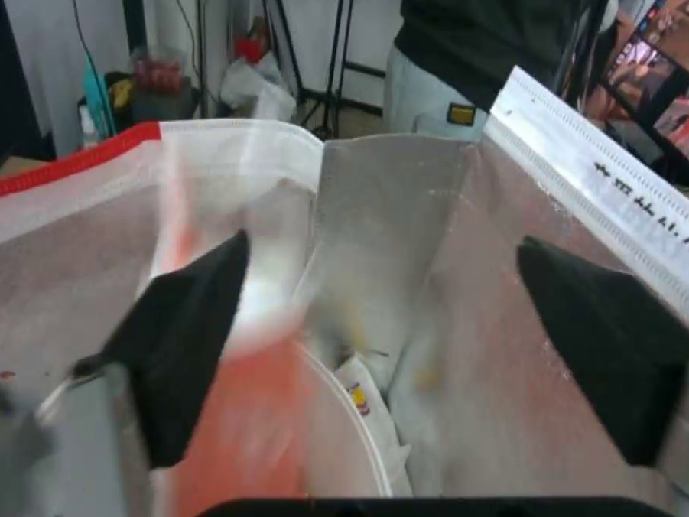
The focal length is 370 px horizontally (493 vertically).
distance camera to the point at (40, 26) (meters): 0.76
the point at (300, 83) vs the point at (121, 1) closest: point at (121, 1)
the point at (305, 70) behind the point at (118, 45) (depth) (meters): 1.51
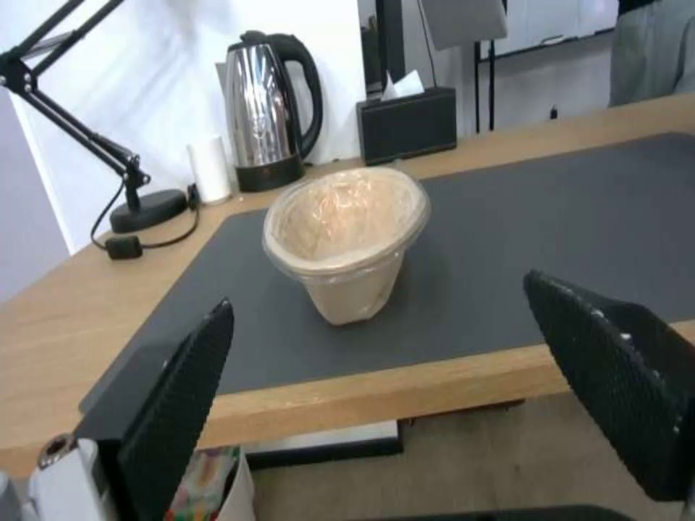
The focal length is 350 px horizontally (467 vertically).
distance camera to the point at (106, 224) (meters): 0.89
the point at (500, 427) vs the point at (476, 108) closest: point at (500, 427)
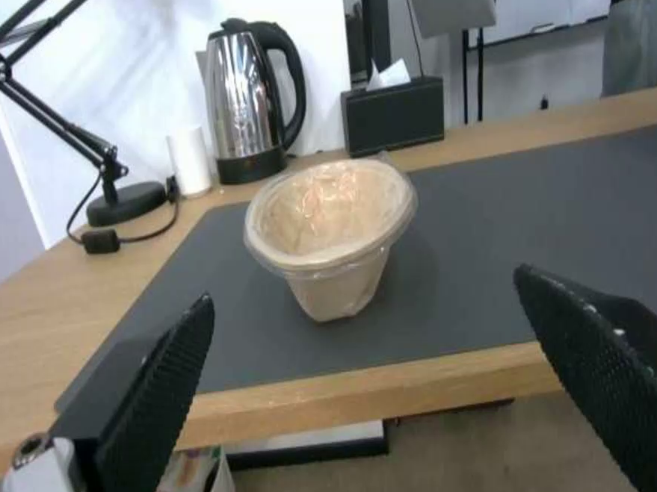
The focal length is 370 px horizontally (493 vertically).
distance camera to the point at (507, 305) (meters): 0.28
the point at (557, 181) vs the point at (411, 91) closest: point at (557, 181)
